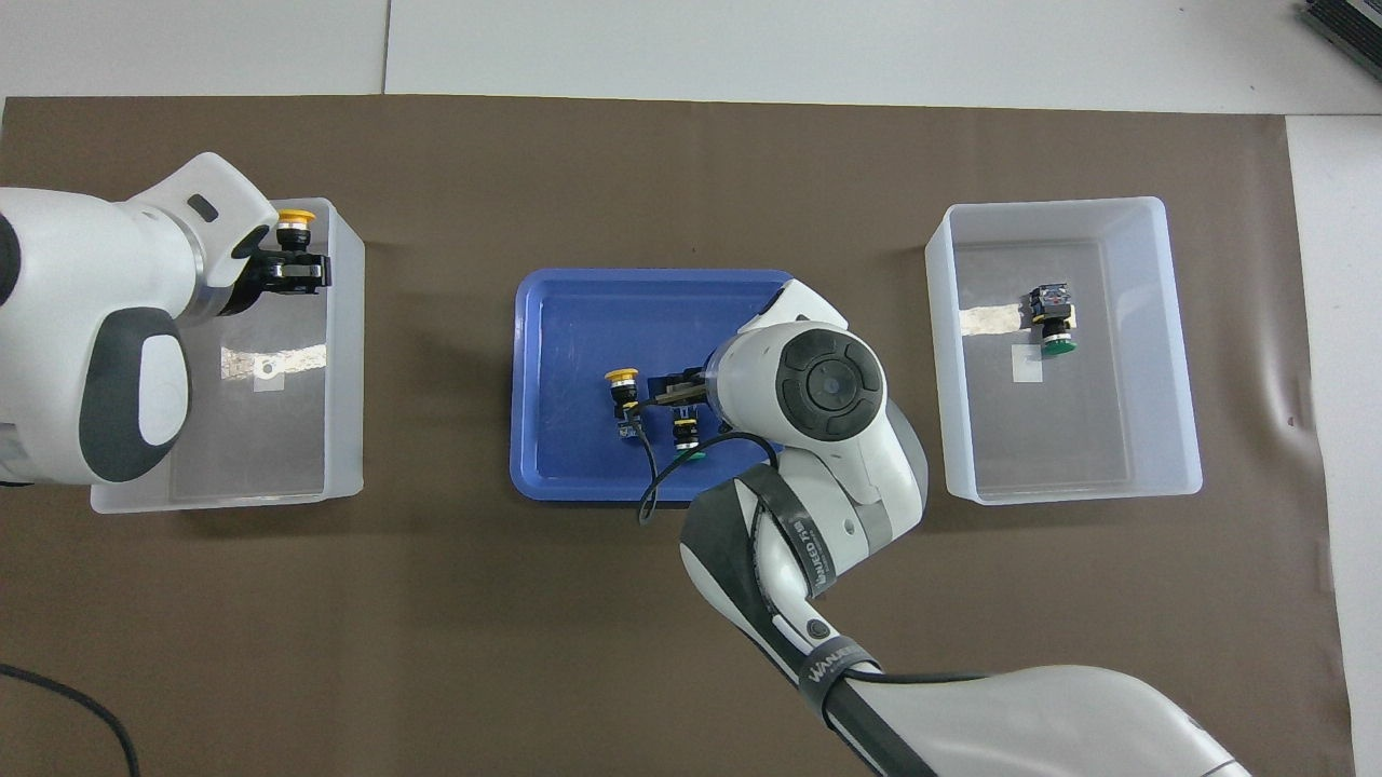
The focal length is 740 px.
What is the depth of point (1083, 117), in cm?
93.0
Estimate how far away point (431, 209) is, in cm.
90.1
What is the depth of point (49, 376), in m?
0.41
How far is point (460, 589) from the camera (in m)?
0.85
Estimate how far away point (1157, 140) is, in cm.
92.9
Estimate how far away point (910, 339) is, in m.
0.89
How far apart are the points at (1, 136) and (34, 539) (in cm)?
50.7
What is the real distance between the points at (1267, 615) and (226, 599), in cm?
118.6
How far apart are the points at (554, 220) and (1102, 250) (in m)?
0.67
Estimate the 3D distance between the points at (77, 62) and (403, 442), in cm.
65.8
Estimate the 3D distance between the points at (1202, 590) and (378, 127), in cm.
113.1
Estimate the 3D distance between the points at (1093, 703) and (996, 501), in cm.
51.2
